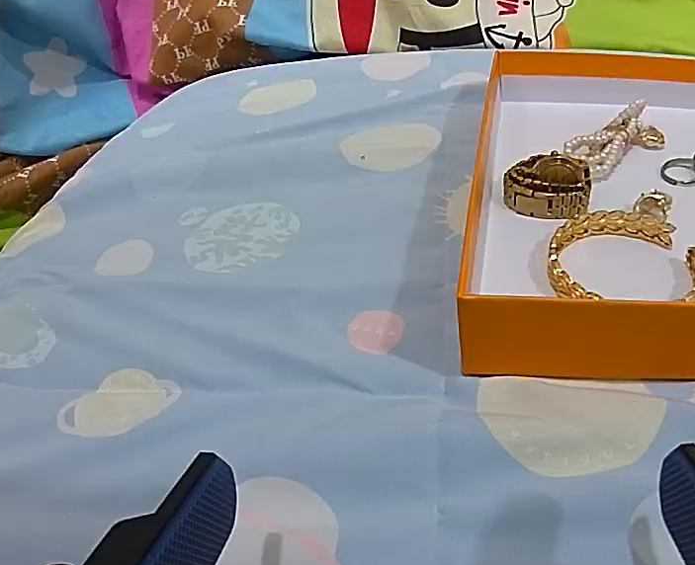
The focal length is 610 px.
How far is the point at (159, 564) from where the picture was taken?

Around 7.9 cm

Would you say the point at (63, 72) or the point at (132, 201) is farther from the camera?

The point at (63, 72)

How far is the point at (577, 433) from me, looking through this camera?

Around 15.6 cm

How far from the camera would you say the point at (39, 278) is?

Around 26.5 cm

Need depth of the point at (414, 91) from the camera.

Around 34.9 cm

